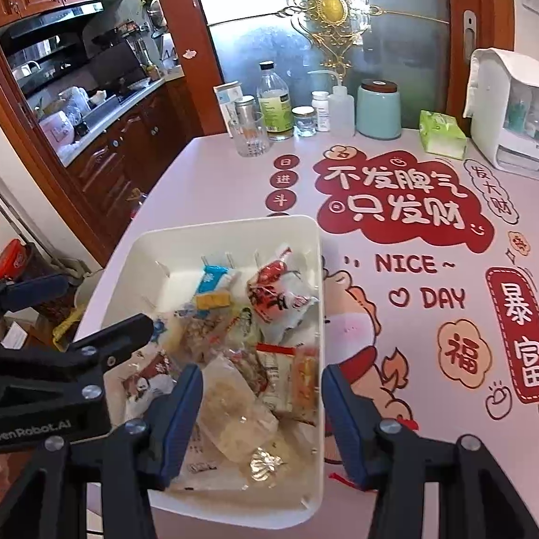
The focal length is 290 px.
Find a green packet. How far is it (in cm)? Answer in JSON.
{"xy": [441, 135], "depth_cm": 45.5}
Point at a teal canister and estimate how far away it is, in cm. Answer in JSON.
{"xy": [378, 99], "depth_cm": 47.2}
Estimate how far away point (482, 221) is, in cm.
37.5
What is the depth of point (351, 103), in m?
0.508
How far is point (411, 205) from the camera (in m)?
0.420
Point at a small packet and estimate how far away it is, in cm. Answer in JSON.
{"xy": [279, 296], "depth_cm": 29.0}
